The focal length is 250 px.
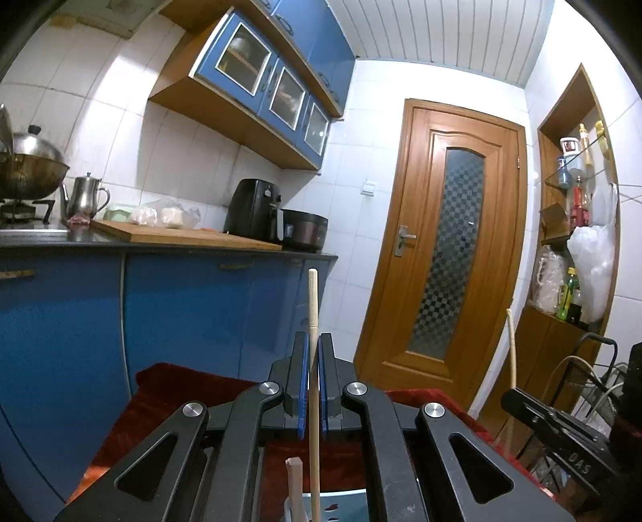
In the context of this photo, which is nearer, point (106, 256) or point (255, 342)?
point (106, 256)

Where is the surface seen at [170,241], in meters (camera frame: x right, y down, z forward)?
(-0.317, -0.074, 0.475)

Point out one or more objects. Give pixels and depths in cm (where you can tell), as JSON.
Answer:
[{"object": "pale wooden chopstick", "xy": [313, 361]}, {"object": "light blue utensil holder", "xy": [341, 506]}, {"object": "red cloth", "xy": [161, 394], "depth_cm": 27.9}, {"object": "wooden door", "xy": [454, 260], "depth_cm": 126.0}]

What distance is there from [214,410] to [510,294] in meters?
1.563

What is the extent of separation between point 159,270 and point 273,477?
475 millimetres

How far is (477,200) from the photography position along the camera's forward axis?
46.39 inches

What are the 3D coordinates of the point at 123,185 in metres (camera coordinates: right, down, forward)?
(-0.737, -0.341, 0.693)

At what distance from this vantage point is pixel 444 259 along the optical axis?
1281 mm

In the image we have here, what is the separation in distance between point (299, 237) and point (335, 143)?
28.50 inches

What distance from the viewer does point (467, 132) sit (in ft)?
3.766

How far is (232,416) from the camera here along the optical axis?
6.2 cm

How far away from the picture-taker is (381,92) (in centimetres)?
133.2

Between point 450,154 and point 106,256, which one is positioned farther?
point 450,154

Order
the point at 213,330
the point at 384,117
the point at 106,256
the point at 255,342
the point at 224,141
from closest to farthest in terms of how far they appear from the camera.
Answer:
the point at 106,256 < the point at 213,330 < the point at 255,342 < the point at 224,141 < the point at 384,117

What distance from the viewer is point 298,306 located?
4.076 ft

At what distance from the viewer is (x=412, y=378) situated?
1346 mm

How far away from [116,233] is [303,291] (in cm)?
94.9

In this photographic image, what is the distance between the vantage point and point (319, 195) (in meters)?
1.540
